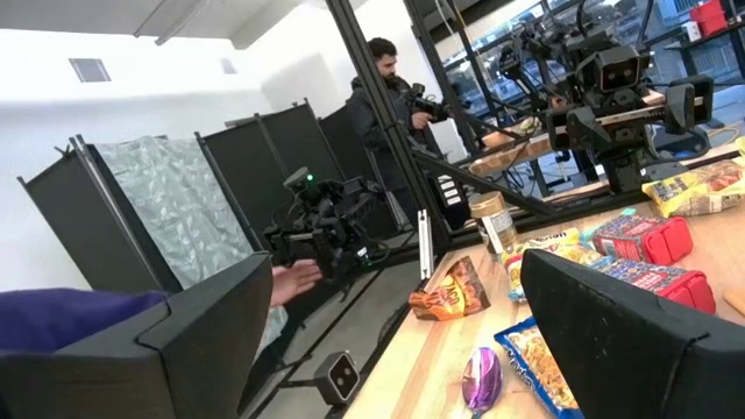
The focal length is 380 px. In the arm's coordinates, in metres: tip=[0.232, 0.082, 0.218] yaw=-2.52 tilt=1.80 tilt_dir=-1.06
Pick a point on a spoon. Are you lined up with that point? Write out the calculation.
Spoon: pixel (482, 374)
Spot straight below the gripper: below the image
Error right in the image ≈ 0.012 m
Error up in the image ≈ 0.251 m
Image right, in the arm's axes = (cos(yaw), sin(yaw)) = (cos(-2.52), sin(-2.52)) = (-0.813, -0.582)
Image up, in the arm's axes = (-sin(yaw), cos(yaw)) = (0.582, -0.813)
Move = error right × image right + error up × image up = 0.012 × (-0.813, -0.582) + 0.251 × (0.582, -0.813) = (0.136, -0.211) m
New position = tip + move = (0.232, 0.082) + (0.136, -0.211) = (0.368, -0.129) m
Distance to move = √(0.136² + (-0.211)²) = 0.251 m
Lined up (within 0.02 m)? 0.251 ≥ 0.02, so no
